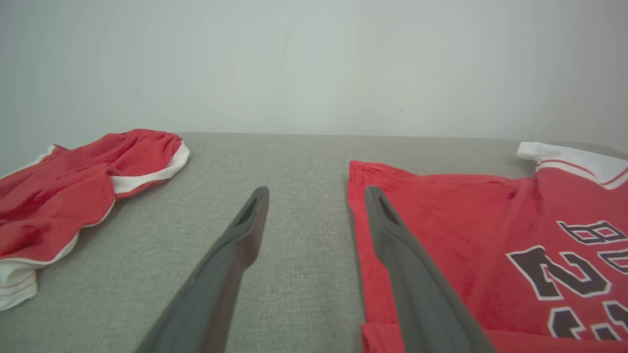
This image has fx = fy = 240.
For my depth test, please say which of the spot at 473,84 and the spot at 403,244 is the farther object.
the spot at 473,84

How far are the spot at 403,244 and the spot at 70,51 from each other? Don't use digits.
seventy centimetres

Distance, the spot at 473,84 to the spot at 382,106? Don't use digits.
twenty-two centimetres

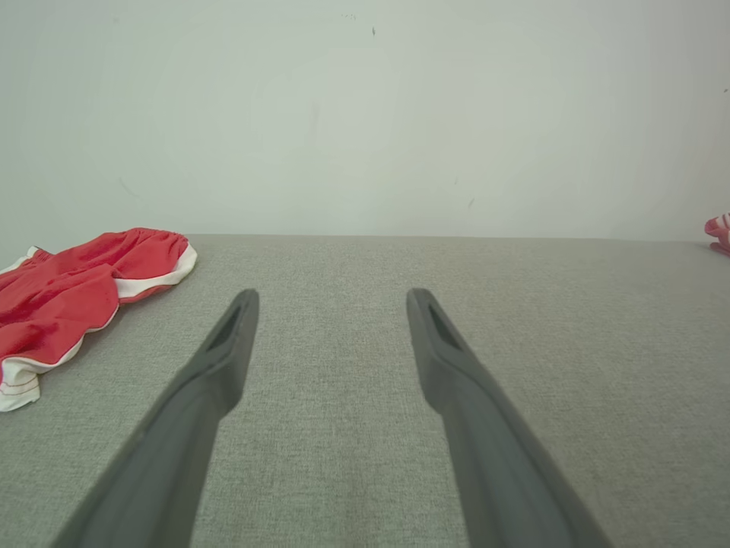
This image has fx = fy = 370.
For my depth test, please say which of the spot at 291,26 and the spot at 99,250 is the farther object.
the spot at 291,26

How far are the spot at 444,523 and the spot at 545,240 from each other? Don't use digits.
forty-two centimetres

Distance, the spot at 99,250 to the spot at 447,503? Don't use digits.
thirty-nine centimetres

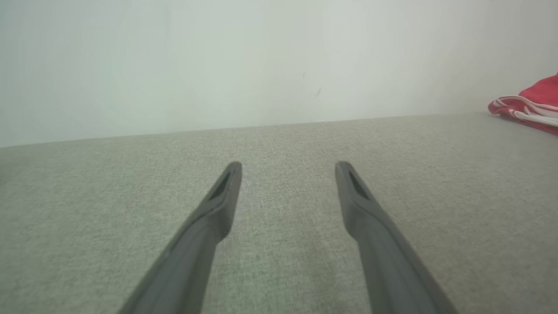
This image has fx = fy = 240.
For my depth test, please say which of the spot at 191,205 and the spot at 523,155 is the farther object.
the spot at 523,155

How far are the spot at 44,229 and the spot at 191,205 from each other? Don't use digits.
nine centimetres

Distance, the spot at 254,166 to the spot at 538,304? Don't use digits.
twenty centimetres

